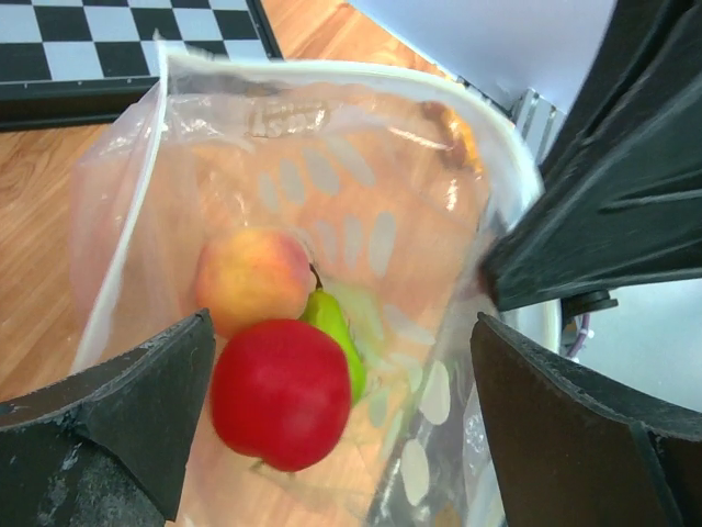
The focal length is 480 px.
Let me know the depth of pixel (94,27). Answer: 381 mm
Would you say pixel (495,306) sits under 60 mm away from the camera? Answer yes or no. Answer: no
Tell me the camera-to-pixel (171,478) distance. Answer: 111 mm
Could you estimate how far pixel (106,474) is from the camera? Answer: 80 mm
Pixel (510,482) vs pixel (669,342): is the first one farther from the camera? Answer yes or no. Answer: no
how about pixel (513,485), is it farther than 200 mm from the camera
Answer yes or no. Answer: no
